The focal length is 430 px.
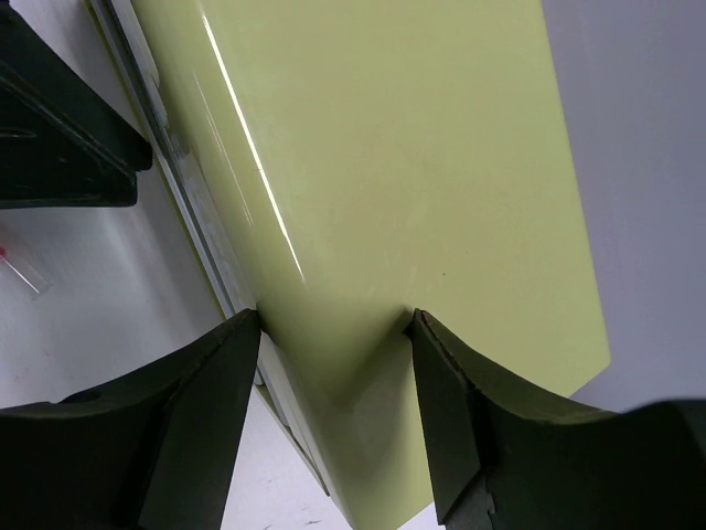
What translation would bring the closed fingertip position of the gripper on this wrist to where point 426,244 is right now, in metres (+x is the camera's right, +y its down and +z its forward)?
(0.032, -0.026, 0.001)

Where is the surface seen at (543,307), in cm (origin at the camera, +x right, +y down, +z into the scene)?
(7.9, 1.5, 17.8)

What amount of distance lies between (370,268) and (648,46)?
30.4cm

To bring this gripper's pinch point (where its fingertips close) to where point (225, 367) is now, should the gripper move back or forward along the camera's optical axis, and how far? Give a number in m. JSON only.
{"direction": "back", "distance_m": 0.039}

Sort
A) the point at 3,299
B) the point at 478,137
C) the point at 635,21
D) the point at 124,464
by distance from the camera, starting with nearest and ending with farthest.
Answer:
the point at 124,464 < the point at 478,137 < the point at 3,299 < the point at 635,21

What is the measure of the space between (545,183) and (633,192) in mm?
239

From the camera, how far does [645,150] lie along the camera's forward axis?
33.1 centimetres

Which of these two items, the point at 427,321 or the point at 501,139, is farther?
the point at 501,139

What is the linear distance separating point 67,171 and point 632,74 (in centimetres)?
36.9

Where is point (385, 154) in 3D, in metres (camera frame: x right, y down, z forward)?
(0.010, -0.038, 0.141)

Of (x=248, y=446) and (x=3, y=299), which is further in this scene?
(x=248, y=446)

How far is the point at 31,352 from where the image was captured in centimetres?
27.4

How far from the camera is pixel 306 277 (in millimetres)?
133

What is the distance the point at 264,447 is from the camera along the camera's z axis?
13.74 inches

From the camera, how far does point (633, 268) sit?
0.377 meters

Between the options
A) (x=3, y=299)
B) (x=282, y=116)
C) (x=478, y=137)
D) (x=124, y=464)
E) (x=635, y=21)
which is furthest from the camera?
(x=635, y=21)

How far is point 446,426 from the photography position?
96 mm

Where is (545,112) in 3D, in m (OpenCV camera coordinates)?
(0.075, -0.062, 0.168)

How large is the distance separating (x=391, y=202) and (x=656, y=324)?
35.6 cm

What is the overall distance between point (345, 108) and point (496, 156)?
62mm

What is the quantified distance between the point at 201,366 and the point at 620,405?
19.16 inches

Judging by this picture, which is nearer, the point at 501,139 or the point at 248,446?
the point at 501,139

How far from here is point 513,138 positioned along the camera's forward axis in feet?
0.534

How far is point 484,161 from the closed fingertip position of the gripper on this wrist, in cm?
7.9

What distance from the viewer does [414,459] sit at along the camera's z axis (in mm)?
155

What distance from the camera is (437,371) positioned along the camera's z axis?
107 mm

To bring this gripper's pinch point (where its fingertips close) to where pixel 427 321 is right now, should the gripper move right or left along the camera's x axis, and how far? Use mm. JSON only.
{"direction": "right", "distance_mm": 29}
